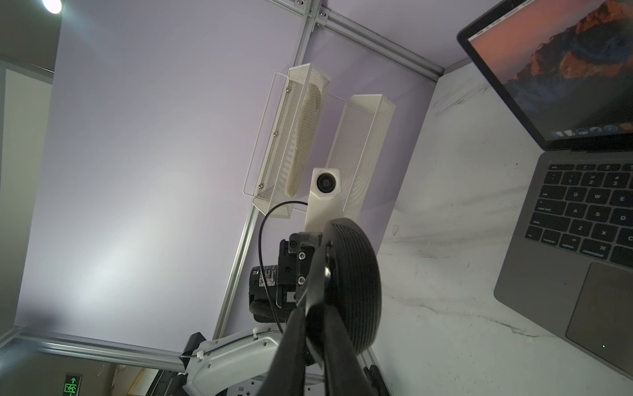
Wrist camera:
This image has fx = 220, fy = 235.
Q: In gripper-forward terms, how far away is the black oval mouse @ 356,284 from the tips?
A: 1.0 cm
Q: What lateral offset do the fingertips have to make up to be aligned with the black oval mouse @ 356,284?
A: Right: 1.9 cm
Q: How far vertically does the black oval mouse @ 356,284 sit from the gripper's forward line, in the gripper's own frame?
A: Up: 0.9 cm
